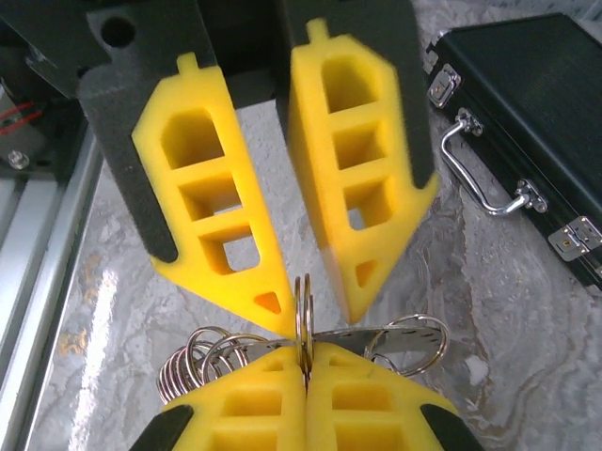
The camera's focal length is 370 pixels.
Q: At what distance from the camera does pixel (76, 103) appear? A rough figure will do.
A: 317 millimeters
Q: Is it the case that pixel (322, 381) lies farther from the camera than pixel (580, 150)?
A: No
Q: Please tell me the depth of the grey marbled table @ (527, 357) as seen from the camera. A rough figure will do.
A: 281 millimeters
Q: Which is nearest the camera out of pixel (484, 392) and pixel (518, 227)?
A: Pixel (484, 392)
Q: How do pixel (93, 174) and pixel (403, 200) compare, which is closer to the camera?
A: Pixel (403, 200)
